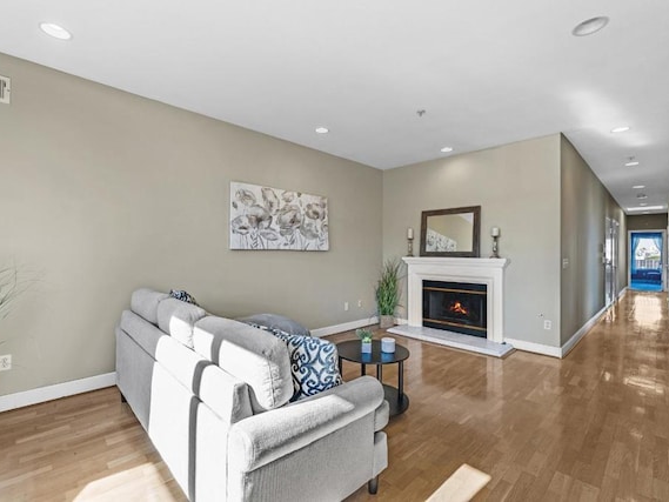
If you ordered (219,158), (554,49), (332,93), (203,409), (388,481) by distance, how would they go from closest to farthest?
(203,409) < (388,481) < (554,49) < (332,93) < (219,158)

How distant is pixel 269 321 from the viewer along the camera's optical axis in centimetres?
334

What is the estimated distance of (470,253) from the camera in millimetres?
4821

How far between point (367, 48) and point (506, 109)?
1795mm

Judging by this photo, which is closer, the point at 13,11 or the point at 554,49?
the point at 13,11

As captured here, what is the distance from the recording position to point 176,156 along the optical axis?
3.34 meters

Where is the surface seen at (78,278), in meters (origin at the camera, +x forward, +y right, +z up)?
(2.75, -2.12, -0.22)

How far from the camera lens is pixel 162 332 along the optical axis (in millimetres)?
2083

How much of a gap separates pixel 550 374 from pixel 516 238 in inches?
65.7

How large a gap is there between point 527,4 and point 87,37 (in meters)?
2.78

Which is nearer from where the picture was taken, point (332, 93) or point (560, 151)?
point (332, 93)

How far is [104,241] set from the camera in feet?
9.46

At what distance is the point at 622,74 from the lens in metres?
2.83

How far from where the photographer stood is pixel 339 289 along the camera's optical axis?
199 inches

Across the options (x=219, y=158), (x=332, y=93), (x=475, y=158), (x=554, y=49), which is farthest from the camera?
(x=475, y=158)

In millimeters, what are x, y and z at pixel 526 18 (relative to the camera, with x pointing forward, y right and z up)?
(2153, 1158, 1413)

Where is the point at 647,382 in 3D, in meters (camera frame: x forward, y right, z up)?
(3.39, 2.93, -1.24)

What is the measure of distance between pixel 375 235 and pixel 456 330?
190cm

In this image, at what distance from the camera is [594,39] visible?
236 cm

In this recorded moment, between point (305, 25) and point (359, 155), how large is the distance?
2.92m

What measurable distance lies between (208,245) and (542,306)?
3945mm

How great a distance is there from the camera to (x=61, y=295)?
2674 mm

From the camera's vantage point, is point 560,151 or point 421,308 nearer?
point 560,151
